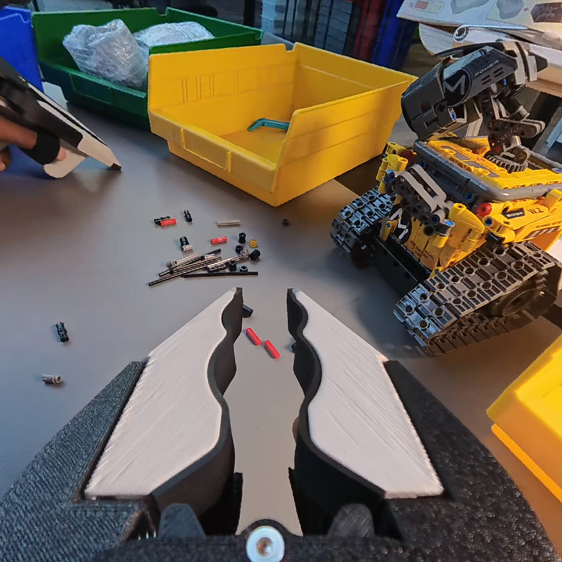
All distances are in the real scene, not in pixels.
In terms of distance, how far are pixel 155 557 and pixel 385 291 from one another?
0.296m

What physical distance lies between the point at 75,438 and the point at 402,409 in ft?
0.240

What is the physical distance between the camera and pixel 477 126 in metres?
0.308

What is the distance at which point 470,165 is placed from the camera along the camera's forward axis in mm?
243

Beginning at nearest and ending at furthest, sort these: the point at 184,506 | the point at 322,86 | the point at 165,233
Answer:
the point at 184,506
the point at 165,233
the point at 322,86

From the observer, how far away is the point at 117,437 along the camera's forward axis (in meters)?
0.068

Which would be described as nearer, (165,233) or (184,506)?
(184,506)

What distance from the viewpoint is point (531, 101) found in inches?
83.70

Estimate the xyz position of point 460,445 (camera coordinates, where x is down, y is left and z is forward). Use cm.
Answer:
(3.5, -3.8, 6.9)

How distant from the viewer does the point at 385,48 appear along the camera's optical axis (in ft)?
14.933

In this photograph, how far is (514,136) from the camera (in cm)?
25.4

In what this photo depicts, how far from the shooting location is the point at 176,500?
58 mm

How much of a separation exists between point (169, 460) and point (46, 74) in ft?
2.177

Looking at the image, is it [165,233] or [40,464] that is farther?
[165,233]

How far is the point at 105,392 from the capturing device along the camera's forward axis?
0.080 m

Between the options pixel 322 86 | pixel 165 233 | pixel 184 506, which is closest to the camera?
pixel 184 506

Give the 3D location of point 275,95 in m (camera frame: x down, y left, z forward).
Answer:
(-0.291, 0.011, 0.599)

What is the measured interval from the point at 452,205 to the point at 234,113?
41.4 cm

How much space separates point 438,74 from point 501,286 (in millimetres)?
143

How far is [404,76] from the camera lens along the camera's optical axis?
511 millimetres

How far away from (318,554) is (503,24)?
1.409ft

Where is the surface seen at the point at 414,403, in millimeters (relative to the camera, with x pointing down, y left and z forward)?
(30, -32, 80)
